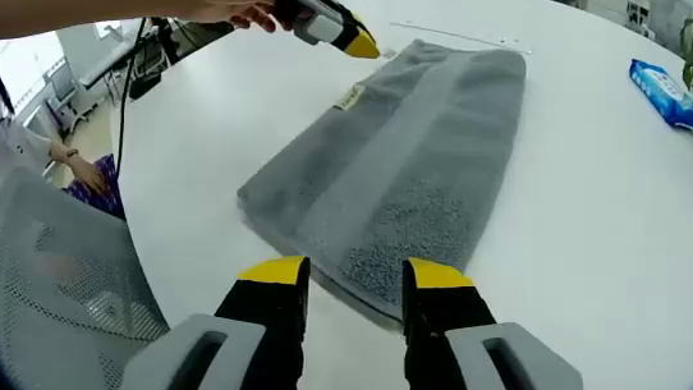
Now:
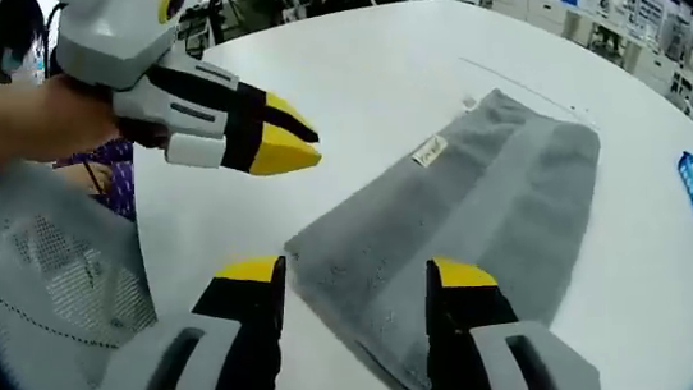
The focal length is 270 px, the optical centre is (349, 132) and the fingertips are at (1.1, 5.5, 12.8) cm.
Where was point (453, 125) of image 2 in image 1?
[374, 75]
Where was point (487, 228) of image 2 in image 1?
[407, 147]
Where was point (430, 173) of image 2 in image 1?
[350, 114]
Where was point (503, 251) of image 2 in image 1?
[424, 163]
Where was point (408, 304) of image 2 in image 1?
[338, 217]
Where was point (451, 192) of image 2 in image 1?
[370, 125]
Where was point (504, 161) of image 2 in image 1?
[421, 92]
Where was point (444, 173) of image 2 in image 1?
[363, 111]
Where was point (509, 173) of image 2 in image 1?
[427, 100]
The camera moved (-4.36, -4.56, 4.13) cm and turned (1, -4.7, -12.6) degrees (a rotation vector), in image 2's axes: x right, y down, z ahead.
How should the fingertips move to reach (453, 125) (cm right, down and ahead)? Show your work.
Same point in image 1: (374, 75)
Lens distortion: too large to triangulate
Estimated depth: about 28.4 cm
Right of the camera: about 11.4 cm
Down from the camera: about -0.7 cm
Offset = (right, down, depth) - fingertips = (11.4, -0.7, 28.4) - (1.1, 5.5, 12.8) = (10.3, -6.2, 15.6) cm
Is that point where the fingertips would close? no
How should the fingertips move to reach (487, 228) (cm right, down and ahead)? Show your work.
Same point in image 1: (407, 147)
Lens distortion: too large to triangulate
Estimated depth: about 17.9 cm
Right of the camera: about 10.6 cm
Down from the camera: about 7.4 cm
Offset = (right, down, depth) - fingertips = (10.6, 7.4, 17.9) - (1.1, 5.5, 12.8) = (9.5, 1.9, 5.1) cm
Is that point where the fingertips would close? no
